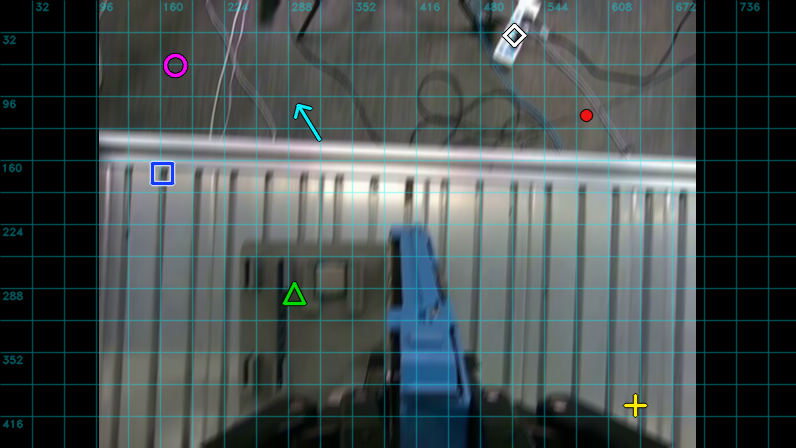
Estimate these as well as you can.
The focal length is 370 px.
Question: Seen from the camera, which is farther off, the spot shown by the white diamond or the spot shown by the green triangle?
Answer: The spot shown by the white diamond.

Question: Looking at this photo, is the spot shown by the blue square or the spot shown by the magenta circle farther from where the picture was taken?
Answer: The spot shown by the magenta circle.

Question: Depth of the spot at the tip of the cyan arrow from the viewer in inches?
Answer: 50.0 inches.

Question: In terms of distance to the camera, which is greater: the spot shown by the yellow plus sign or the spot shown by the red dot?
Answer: The spot shown by the red dot.

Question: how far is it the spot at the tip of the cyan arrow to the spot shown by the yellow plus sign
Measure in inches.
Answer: 48.0 inches.

